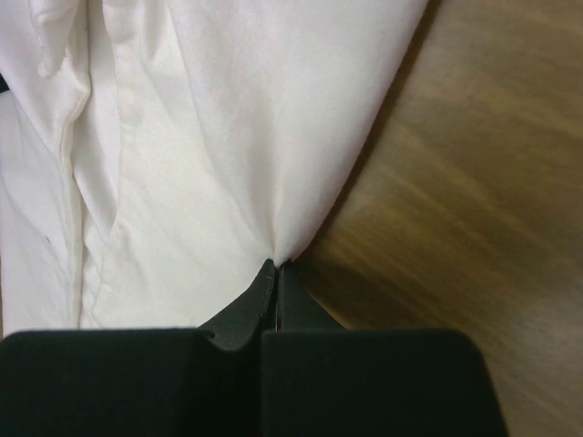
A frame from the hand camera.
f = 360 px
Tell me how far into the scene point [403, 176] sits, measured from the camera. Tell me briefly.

Roughly 11.5 cm from the viewpoint.

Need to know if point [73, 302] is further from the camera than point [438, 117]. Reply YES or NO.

YES

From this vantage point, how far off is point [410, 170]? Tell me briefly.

Around 11.3 cm.

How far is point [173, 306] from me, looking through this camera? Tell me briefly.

Point [173, 306] sits about 19.7 cm away.

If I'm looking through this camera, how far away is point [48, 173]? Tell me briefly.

It's 22.5 cm away.

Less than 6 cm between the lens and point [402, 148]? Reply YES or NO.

NO

